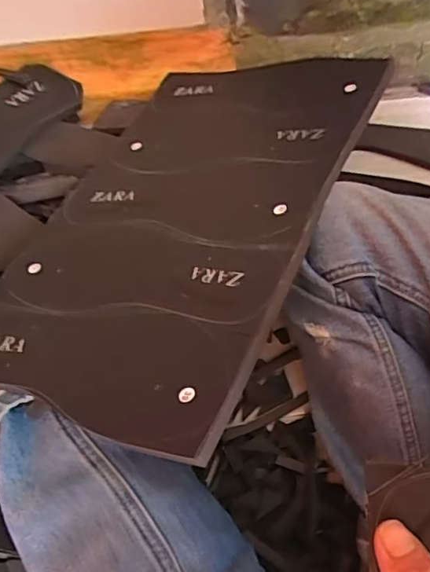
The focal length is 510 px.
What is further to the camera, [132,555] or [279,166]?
[279,166]

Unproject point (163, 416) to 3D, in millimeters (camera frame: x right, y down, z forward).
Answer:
(-30, 81, 309)

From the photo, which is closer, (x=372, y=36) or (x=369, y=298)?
(x=369, y=298)

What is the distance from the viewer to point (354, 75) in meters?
0.520

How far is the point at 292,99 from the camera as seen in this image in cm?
52.5

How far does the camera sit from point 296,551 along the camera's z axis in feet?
1.224

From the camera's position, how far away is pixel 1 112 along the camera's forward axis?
0.632 m

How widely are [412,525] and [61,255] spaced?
1.206 feet

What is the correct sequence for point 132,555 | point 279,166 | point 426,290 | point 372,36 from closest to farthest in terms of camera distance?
point 132,555 → point 426,290 → point 279,166 → point 372,36

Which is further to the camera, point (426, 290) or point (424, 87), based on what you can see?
point (424, 87)

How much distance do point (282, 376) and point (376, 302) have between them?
0.133 metres

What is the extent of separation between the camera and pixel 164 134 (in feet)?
1.885

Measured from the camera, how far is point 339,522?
0.377 metres

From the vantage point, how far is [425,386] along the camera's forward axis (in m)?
0.375

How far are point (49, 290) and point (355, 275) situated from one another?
246 mm

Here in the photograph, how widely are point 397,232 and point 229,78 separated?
0.979 ft

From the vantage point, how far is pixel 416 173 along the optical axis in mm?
598

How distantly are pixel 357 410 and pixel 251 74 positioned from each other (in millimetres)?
380

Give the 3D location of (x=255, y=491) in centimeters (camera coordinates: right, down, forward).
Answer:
(3.5, 17.8, 41.5)

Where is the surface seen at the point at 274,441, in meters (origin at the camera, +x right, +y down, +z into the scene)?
(0.054, 0.142, 0.441)

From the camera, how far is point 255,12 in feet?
2.144

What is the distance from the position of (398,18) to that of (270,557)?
0.621 meters

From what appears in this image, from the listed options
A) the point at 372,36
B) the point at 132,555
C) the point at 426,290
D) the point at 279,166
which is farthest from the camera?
the point at 372,36
